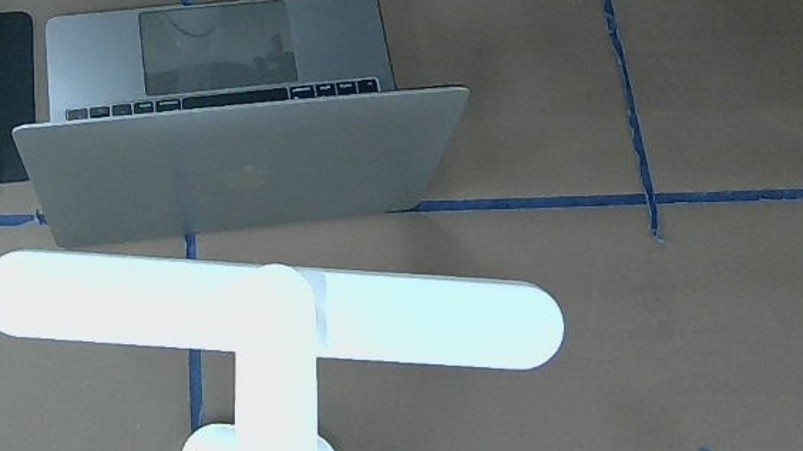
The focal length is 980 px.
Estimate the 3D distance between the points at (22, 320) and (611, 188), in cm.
58.3
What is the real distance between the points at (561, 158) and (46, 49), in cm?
47.2
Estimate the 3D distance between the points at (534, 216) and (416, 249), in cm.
10.9
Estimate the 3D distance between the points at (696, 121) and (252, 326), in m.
0.593
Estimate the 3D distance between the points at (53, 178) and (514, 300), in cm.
35.1
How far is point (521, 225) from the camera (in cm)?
84.6
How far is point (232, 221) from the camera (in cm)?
82.8
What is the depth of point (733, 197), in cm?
86.1
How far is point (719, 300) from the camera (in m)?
0.821
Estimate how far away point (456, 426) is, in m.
0.774
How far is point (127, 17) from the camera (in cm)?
90.1
